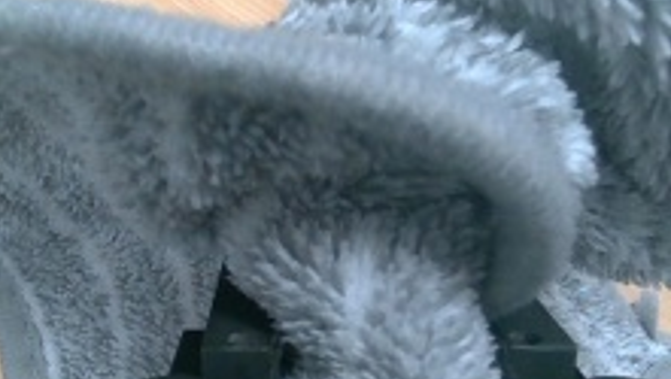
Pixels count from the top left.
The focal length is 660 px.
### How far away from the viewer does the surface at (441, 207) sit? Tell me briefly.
Estimated at 3.2 inches.

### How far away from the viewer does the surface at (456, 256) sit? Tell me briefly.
Estimated at 3.2 inches.

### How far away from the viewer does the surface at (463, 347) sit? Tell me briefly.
Estimated at 3.0 inches.

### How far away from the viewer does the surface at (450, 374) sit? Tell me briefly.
Estimated at 2.9 inches.

